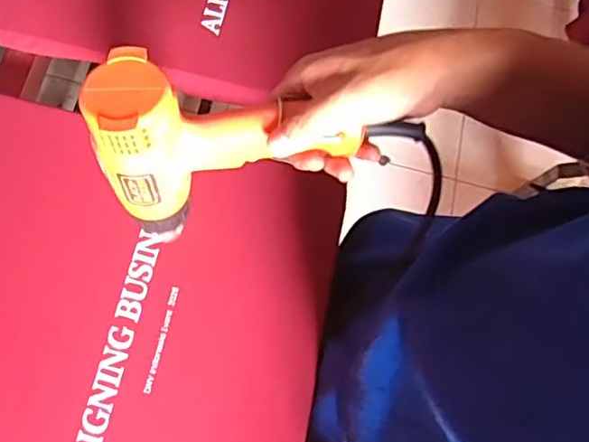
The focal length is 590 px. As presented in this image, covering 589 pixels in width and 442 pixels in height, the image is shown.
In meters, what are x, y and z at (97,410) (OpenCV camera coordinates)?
(-0.179, 0.171, 0.511)

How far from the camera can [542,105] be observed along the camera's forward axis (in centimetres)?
41.6

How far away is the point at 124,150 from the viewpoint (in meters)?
0.371

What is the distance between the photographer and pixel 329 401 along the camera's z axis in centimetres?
54.5

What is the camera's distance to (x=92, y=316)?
0.533 metres

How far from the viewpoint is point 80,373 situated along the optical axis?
515 millimetres

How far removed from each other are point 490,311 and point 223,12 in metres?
0.459

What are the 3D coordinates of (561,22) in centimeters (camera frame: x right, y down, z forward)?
(80.2, -63.3, 207.3)

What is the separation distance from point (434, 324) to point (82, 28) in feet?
1.562

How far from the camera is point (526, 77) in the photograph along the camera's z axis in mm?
405

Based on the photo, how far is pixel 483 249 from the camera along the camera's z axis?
404 millimetres

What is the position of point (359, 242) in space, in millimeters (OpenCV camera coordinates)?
(58, 21, 626)

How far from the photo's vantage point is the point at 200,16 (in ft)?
2.169

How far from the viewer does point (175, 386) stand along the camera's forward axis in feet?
1.762

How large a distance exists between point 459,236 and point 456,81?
10.6 cm

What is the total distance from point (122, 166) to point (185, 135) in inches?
1.95
